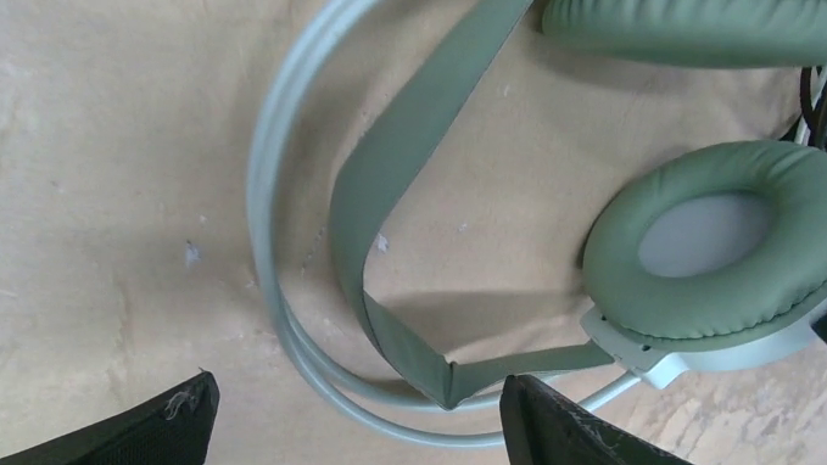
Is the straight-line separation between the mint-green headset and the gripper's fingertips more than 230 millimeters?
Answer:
no
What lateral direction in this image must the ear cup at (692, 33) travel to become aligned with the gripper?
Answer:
left
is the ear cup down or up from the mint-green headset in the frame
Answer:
up
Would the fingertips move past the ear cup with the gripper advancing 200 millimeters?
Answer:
yes
